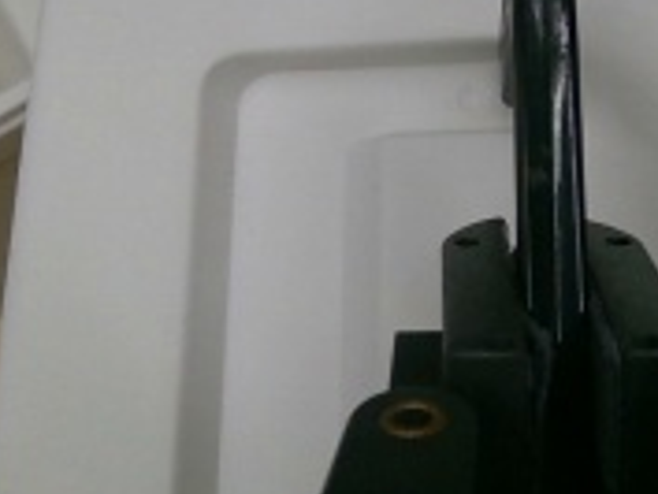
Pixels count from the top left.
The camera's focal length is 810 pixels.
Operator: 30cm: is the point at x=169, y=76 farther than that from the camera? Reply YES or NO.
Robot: NO.
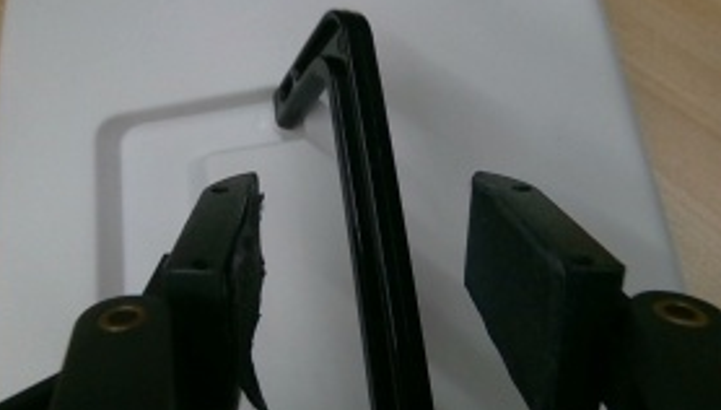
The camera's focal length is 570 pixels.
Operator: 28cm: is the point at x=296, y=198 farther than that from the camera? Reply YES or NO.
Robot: NO.
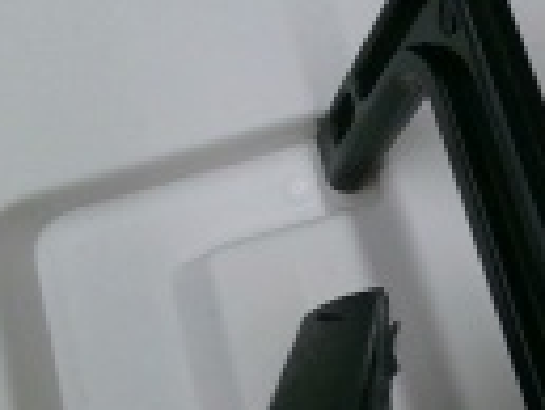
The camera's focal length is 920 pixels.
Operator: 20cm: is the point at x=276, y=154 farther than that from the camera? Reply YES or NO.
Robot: NO.
